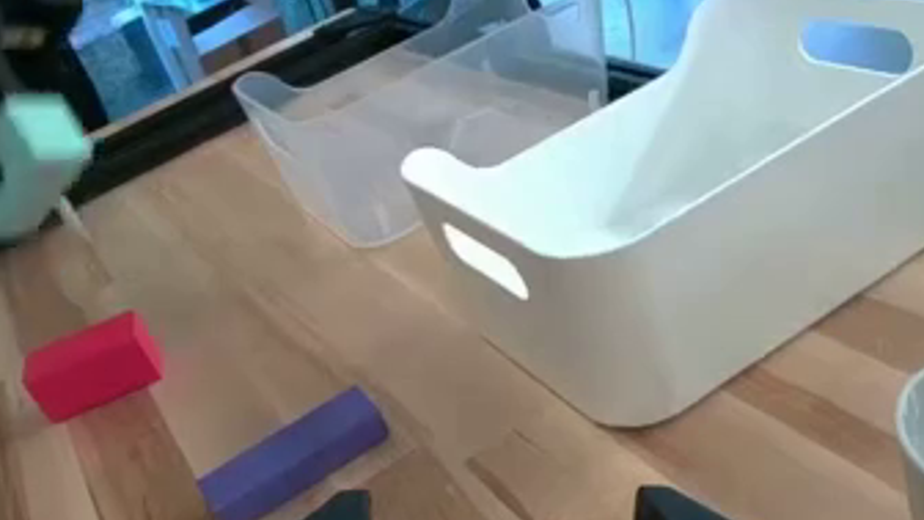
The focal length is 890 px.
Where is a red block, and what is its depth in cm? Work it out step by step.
Location: (97, 364)
Endpoints: (31, 392), (153, 342)
Size in pixels = sqrt((153 - 31)^2 + (392 - 342)^2) = 132 px
Physical size: about 6.4 cm
Depth = focal length * physical size / size in pixels = 890 * 6.4 / 132 = 43.2 cm
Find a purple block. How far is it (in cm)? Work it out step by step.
Location: (298, 455)
Endpoints: (213, 508), (376, 410)
Size in pixels = sqrt((376 - 213)^2 + (508 - 410)^2) = 190 px
Physical size: about 7.4 cm
Depth = focal length * physical size / size in pixels = 890 * 7.4 / 190 = 34.7 cm
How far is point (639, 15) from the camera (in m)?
3.12
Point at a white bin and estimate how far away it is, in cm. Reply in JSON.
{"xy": [653, 246], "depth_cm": 27.0}
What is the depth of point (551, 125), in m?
0.52
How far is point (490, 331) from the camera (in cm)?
39.2
